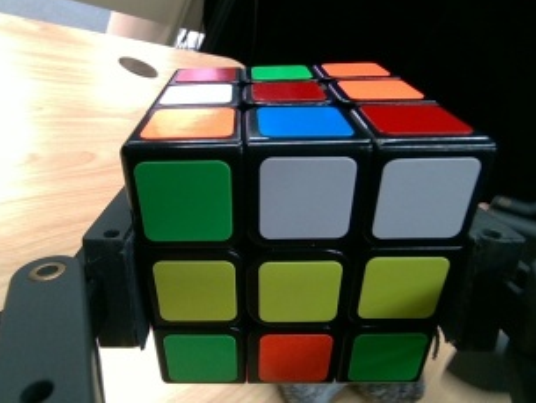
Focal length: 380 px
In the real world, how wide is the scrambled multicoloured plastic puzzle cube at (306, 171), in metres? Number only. 0.06
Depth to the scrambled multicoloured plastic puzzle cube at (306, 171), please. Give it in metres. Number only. 0.07
